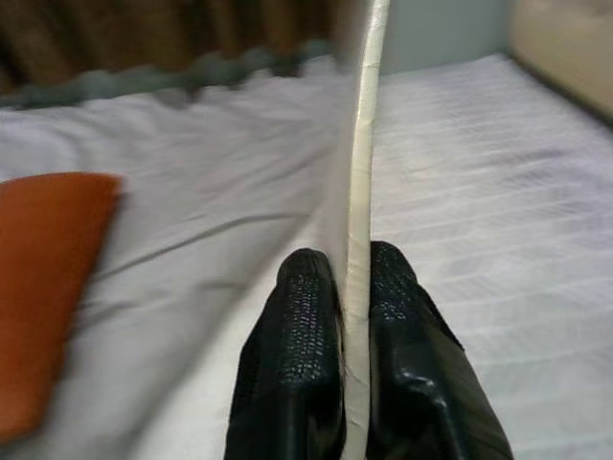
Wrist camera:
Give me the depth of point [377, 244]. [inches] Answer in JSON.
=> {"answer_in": 3.1}
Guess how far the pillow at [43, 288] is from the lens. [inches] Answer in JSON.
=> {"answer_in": 15.5}
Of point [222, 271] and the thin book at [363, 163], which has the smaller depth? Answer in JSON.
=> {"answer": "thin book at [363, 163]"}
